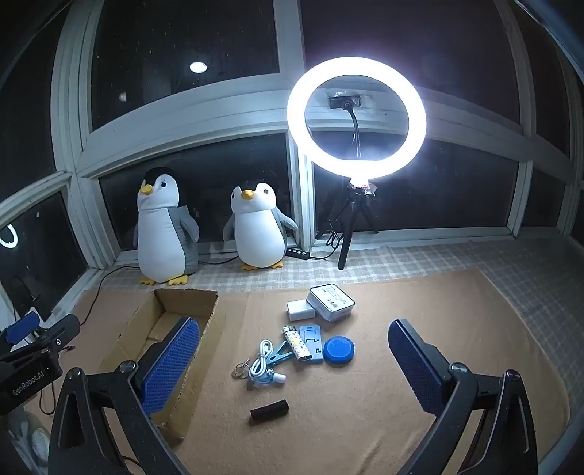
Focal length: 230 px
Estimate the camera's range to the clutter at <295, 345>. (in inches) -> 13.2
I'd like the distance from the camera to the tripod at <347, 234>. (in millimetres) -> 514
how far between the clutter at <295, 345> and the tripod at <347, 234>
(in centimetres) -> 28.8
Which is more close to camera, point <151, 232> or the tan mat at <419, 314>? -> tan mat at <419, 314>
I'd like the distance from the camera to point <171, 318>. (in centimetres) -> 40.9
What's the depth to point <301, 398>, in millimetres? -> 272
